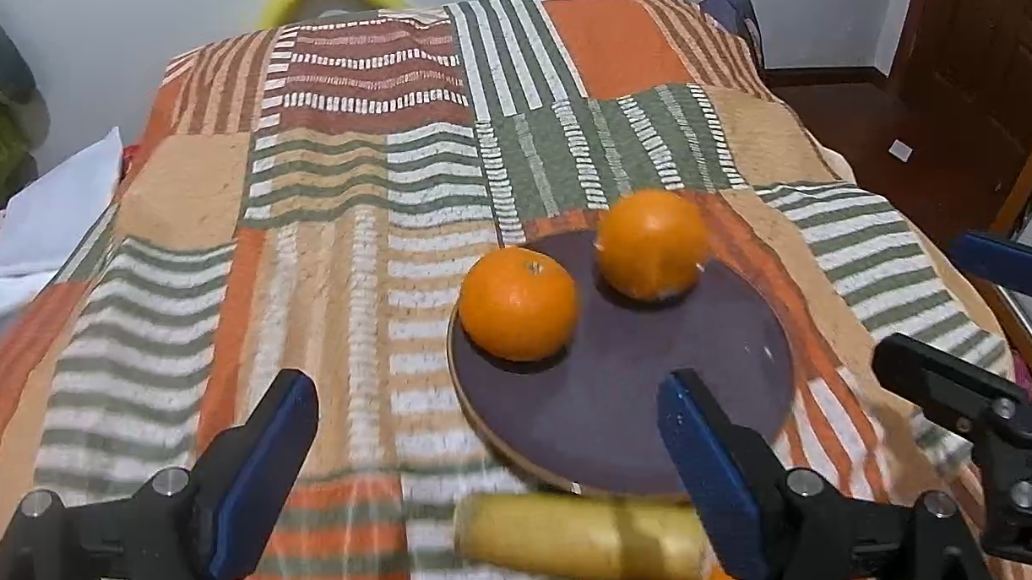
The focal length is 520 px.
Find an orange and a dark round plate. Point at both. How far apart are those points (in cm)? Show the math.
Orange: pixel (518, 301), depth ≈ 25.3 cm
Dark round plate: pixel (574, 420), depth ≈ 24.2 cm
Offset across the image ≈ 6.4 cm
Depth offset = 25.3 - 24.2 = 1.1 cm
Straight-line distance = √(offset across the image² + depth offset²) = √(6.4² + 1.1²) = 6.5 cm
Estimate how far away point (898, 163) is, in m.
1.342
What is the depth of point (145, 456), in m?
0.217
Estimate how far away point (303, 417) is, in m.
0.097
